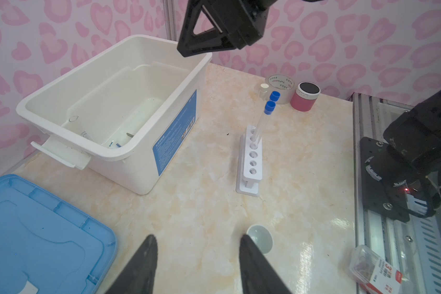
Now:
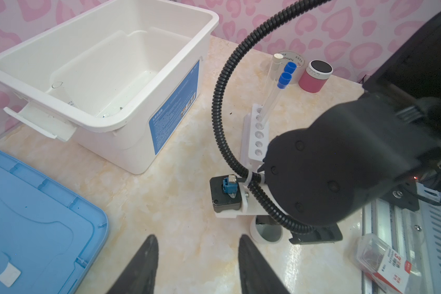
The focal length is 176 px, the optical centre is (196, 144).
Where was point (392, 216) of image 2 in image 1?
[384, 228]
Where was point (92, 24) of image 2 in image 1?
[103, 64]
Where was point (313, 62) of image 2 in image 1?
[301, 84]
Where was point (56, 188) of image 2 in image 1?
[69, 210]
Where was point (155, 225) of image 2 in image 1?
[159, 243]
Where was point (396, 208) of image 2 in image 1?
[388, 220]
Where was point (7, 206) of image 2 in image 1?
[26, 228]
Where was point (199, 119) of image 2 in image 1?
[199, 140]
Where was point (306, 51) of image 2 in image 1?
[296, 73]
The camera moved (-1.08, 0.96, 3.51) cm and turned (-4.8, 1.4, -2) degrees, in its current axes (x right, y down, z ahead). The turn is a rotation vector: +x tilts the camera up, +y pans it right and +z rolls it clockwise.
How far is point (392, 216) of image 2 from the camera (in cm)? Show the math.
In image 1: (384, 228)
Lens distortion: small, but non-square pixels can throw off triangulation
Depth ~ 31.3 cm
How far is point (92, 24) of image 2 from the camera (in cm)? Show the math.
In image 1: (103, 64)
Lens distortion: small, but non-square pixels can throw off triangulation
Depth ~ 34.7 cm
